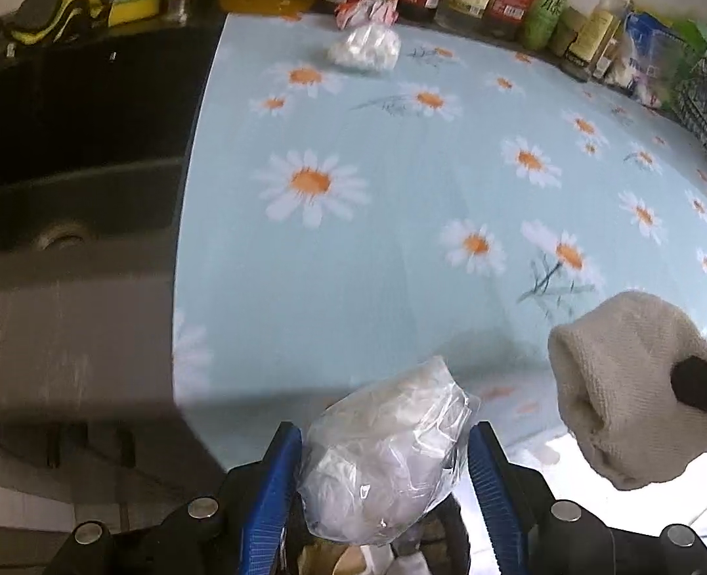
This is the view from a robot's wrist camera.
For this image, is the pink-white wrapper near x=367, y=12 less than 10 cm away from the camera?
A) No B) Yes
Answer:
A
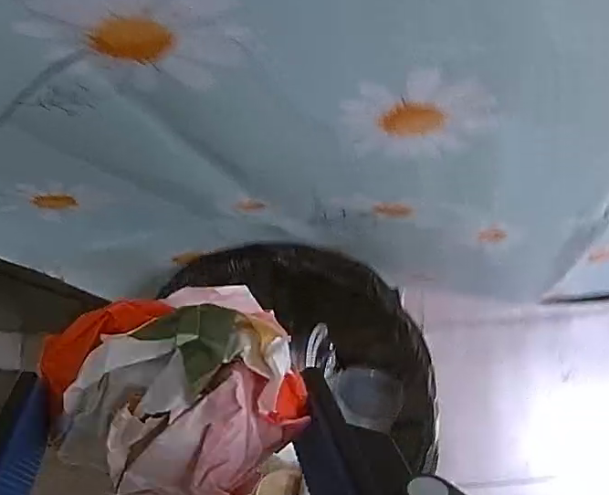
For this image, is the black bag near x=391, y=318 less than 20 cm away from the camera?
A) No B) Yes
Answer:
A
